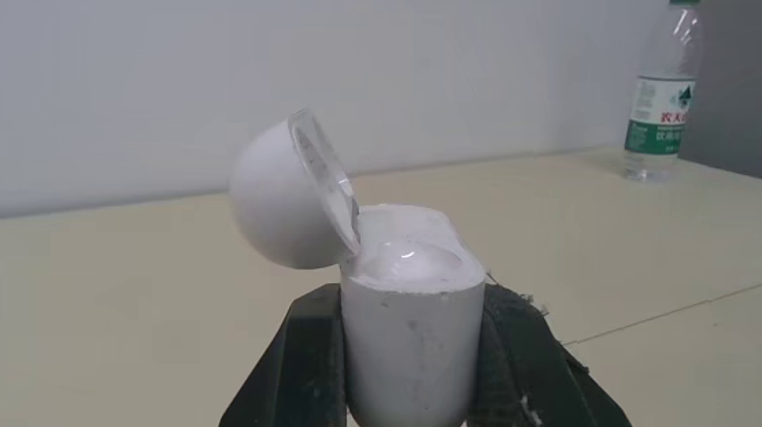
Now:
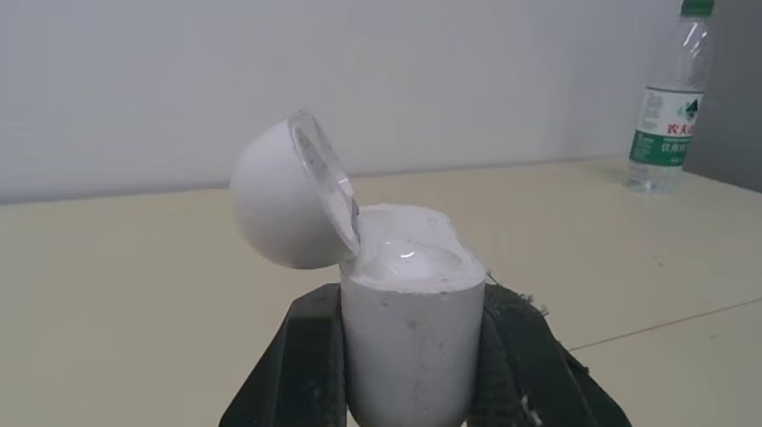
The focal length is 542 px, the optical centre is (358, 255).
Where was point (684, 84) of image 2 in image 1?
[676, 71]
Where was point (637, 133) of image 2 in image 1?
[631, 123]
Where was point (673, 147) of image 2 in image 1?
[668, 135]
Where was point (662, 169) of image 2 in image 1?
[657, 157]
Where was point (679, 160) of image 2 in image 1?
[673, 148]
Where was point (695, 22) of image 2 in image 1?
[685, 9]
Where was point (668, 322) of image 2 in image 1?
[669, 311]
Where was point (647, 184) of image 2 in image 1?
[643, 173]
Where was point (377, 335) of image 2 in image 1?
moved
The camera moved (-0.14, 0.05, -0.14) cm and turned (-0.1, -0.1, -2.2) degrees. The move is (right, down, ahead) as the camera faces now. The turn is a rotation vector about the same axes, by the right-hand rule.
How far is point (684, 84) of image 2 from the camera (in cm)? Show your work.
Match in image 1: (676, 71)
Lens distortion: small
Corrected for the turn = (676, 71) rotated by (0.1, 0.1, 2.2) degrees = (684, 82)
Parallax in y = 82 - 84 = -2 px, too small to triangulate
Depth ≈ 63.4 cm
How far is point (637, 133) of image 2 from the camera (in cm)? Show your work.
Match in image 1: (631, 123)
Lens distortion: small
Corrected for the turn = (631, 123) rotated by (0.1, 0.1, 2.2) degrees = (637, 132)
Parallax in y = 132 - 133 = -1 px, too small to triangulate
Depth ≈ 67.8 cm
